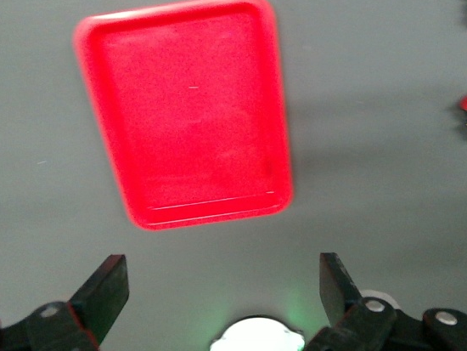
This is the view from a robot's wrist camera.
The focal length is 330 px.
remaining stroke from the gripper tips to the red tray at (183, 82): 13 in
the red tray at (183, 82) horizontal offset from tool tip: 3 in to the left
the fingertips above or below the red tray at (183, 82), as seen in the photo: below
